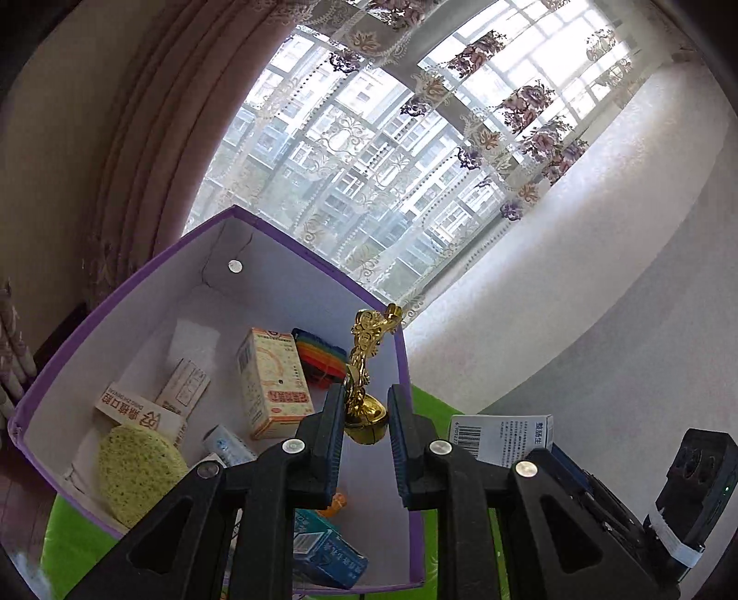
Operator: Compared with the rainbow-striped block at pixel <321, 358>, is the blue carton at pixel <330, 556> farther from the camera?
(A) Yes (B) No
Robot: B
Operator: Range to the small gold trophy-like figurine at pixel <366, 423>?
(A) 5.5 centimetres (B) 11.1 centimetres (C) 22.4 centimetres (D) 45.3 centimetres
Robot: B
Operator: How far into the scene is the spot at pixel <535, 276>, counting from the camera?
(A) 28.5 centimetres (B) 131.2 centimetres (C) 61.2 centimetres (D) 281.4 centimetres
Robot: C
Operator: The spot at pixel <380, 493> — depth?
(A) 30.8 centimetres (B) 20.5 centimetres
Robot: B
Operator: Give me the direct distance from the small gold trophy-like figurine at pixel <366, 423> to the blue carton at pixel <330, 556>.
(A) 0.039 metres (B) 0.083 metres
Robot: B
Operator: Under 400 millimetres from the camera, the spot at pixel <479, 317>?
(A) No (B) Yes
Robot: A
